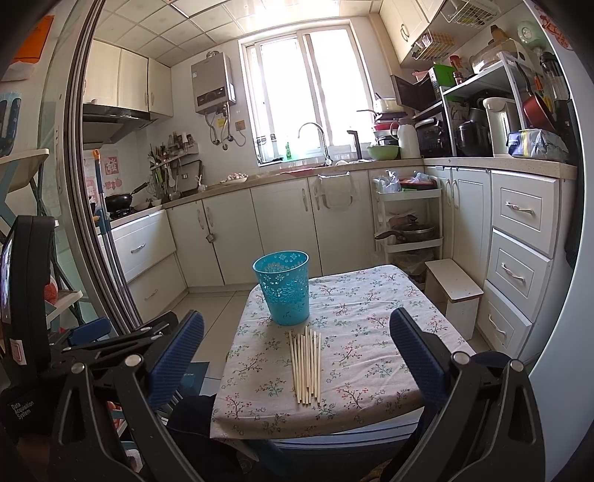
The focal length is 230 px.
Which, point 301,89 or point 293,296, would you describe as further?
point 301,89

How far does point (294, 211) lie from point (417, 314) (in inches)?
41.97

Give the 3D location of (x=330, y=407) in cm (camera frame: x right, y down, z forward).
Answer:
(5.4, 25.7, 30.2)

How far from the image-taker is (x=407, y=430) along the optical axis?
0.483 meters

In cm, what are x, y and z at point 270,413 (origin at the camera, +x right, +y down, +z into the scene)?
(-4.3, 27.3, 30.5)

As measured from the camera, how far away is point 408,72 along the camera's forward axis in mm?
1337

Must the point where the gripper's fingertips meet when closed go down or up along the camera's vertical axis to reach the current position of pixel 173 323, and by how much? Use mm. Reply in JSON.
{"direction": "down", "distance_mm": 22}

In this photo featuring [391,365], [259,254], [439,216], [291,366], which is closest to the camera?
[391,365]

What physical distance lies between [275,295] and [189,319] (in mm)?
424

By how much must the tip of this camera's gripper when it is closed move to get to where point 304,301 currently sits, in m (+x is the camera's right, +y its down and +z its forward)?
(0.019, 0.092, 0.419)

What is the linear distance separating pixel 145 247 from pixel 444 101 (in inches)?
82.83

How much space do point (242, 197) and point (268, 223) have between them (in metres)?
0.247

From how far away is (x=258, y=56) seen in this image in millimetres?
1554

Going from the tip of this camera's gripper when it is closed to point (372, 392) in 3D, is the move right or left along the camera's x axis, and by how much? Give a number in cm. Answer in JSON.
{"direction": "right", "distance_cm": 12.6}

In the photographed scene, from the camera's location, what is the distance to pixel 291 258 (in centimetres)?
60.3

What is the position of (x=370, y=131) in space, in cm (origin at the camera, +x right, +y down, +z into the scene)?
(61.9, -99.0, 166.8)

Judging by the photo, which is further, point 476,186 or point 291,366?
point 476,186

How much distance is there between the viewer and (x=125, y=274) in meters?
1.069

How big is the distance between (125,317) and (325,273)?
1.244 metres

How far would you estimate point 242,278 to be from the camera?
64.63 inches

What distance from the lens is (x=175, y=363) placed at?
0.077 meters

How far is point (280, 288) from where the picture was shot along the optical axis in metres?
0.506

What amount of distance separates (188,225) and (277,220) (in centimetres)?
67.7

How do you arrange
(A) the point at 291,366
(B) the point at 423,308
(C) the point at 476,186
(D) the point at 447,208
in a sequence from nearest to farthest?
(A) the point at 291,366 → (B) the point at 423,308 → (C) the point at 476,186 → (D) the point at 447,208

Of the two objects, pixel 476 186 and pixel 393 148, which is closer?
pixel 476 186

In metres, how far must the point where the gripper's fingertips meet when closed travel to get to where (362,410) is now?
0.290

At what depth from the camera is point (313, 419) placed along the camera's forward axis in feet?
0.950
